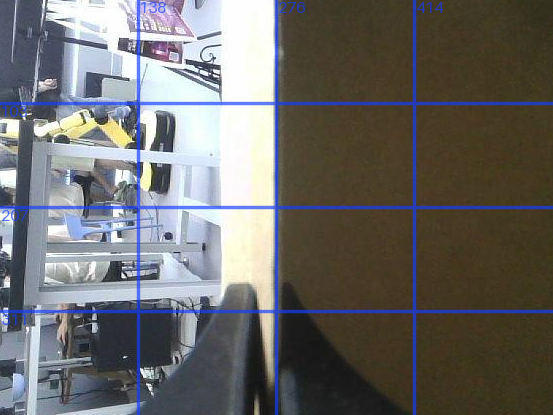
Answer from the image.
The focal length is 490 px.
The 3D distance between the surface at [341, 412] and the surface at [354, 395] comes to 5 mm.
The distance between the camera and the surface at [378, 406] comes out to 70 mm.
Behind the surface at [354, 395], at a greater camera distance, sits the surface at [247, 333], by 20 mm.
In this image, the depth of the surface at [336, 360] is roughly 83 mm.
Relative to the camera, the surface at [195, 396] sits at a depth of 73 mm.
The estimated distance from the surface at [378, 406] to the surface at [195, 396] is 26 mm.
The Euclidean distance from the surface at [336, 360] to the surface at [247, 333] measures 18 mm.
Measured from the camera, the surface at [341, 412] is 68 mm away.
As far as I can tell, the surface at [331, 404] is 70 mm from the camera.
